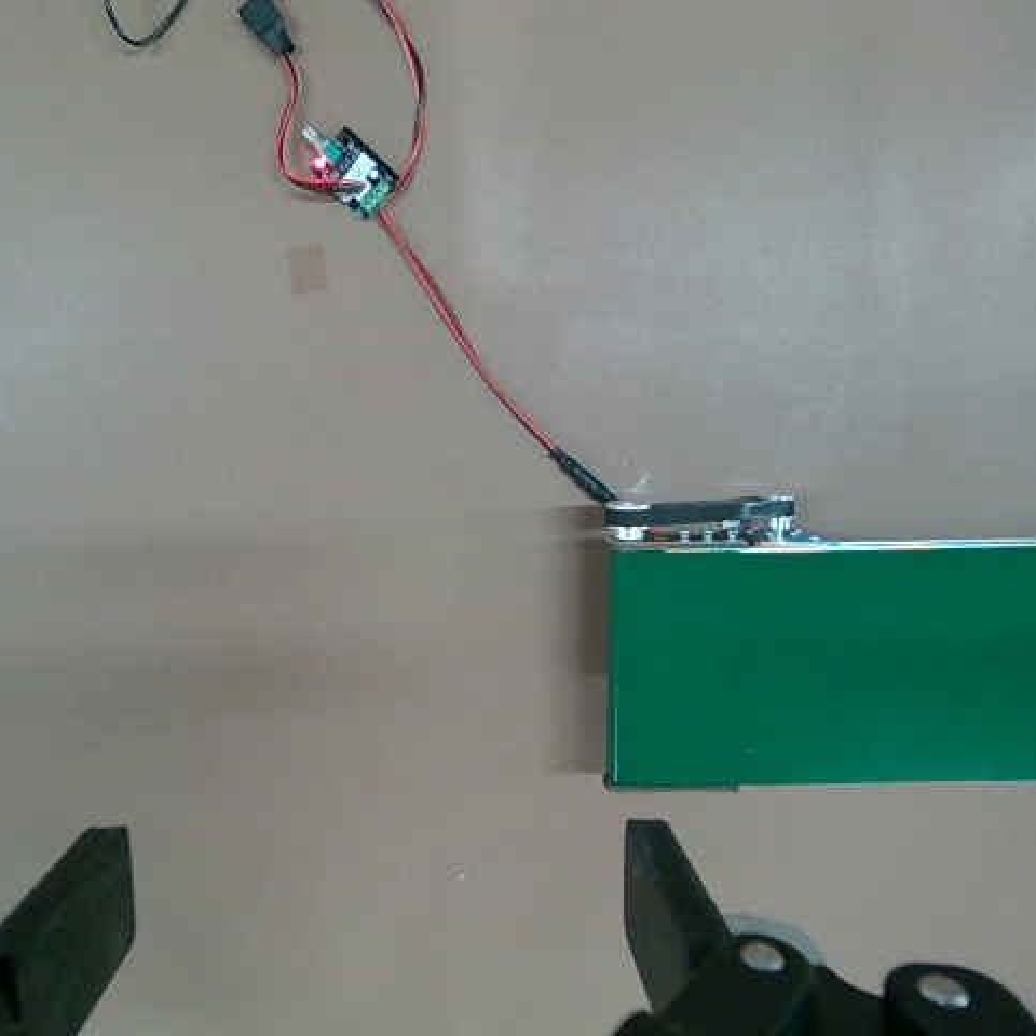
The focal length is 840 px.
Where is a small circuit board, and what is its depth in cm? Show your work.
Pixel: (339, 160)
Edge pixels: (310, 128), (383, 201)
Size in the image = √((383 - 310)² + (201 - 128)²) = 103 px
True size ≈ 6.6 cm
Distance = focal length × true size / size in the image = 840 × 6.6 / 103 = 53.8 cm
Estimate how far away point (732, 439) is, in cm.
55.2
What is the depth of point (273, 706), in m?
0.588
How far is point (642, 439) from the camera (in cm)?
55.3
